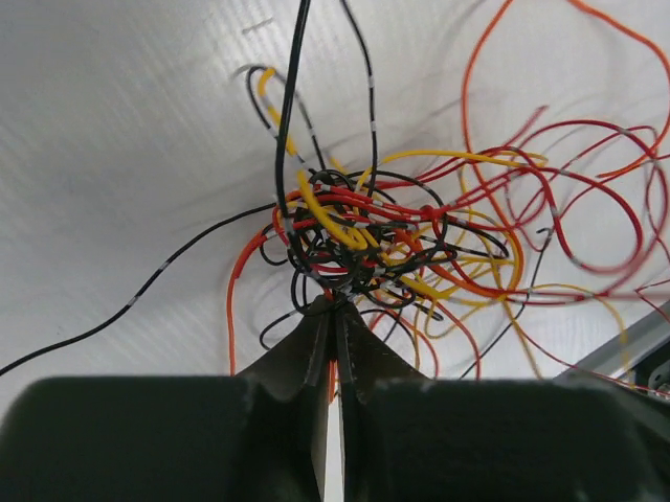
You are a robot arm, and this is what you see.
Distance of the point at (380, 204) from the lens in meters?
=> Around 0.147 meters.
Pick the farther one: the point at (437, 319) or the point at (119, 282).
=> The point at (437, 319).
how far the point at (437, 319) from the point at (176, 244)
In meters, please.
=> Around 0.132 meters.
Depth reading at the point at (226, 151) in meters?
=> Around 0.136 meters.
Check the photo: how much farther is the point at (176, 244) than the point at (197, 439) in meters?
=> Around 0.113 meters.
